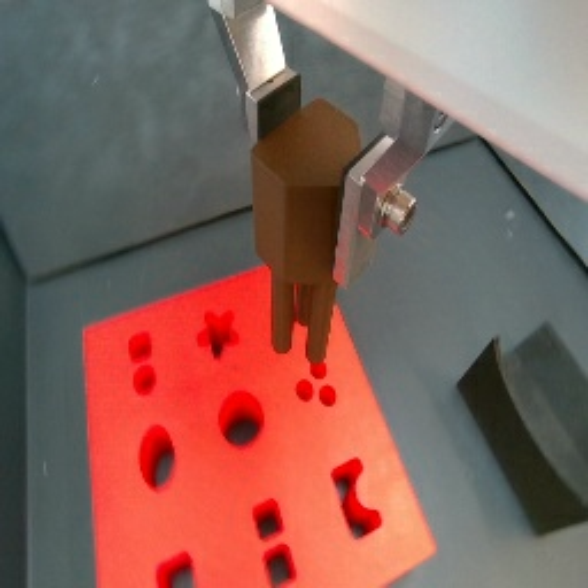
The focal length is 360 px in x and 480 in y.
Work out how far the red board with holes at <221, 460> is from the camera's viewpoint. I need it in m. About 0.278m.
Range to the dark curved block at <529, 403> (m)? About 0.359m.
